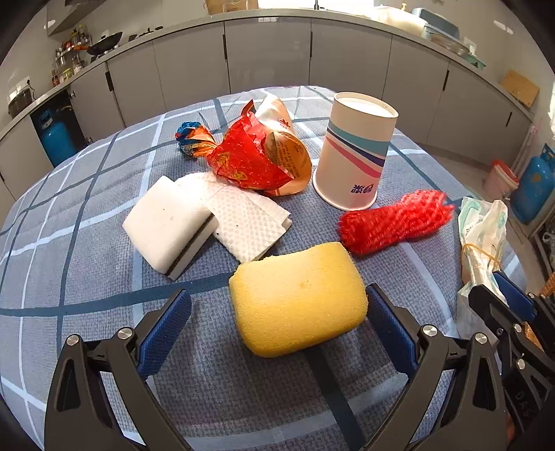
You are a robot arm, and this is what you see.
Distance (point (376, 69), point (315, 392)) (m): 1.272
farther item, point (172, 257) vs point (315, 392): point (172, 257)
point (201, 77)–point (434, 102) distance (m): 1.364
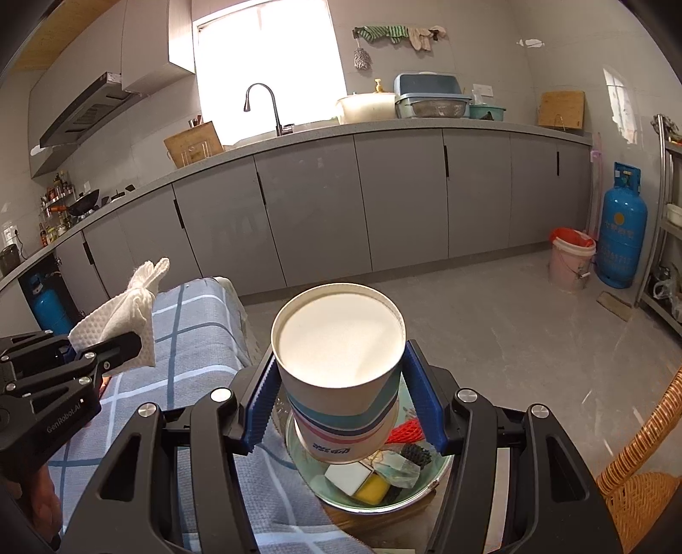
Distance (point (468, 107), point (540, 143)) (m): 0.462
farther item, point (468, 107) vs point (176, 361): point (468, 107)
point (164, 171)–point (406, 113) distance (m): 1.573
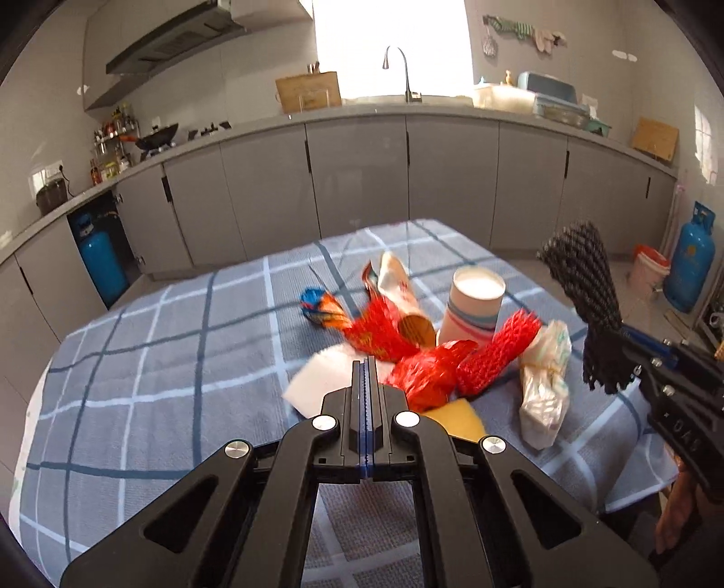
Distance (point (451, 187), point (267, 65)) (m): 1.358
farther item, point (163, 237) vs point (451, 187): point (163, 237)
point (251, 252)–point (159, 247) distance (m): 0.645
